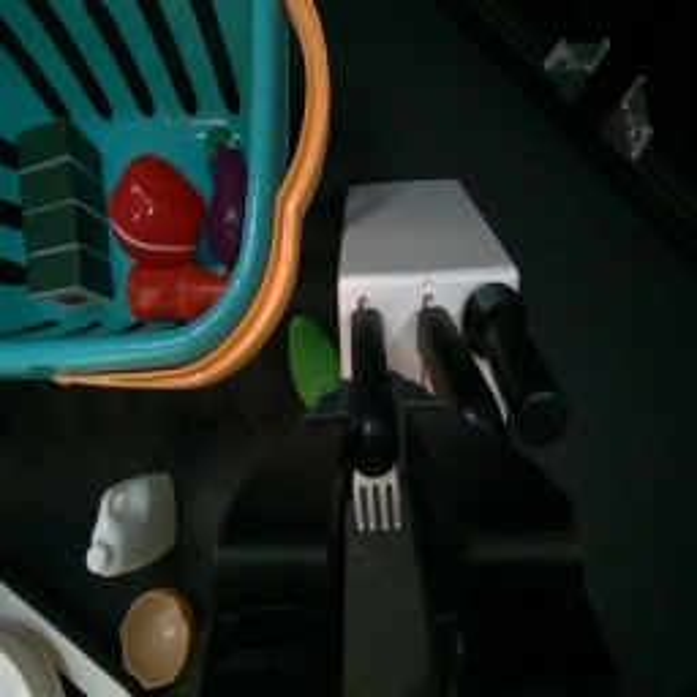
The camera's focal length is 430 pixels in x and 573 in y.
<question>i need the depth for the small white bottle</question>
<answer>About 244mm.</answer>
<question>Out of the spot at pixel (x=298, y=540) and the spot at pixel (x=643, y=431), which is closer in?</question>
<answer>The spot at pixel (x=298, y=540).</answer>
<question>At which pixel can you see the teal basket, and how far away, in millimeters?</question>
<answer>(x=164, y=349), 170mm</answer>
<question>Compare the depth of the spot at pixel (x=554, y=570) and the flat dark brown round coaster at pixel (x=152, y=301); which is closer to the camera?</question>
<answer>I don't see the flat dark brown round coaster anywhere in the frame.</answer>
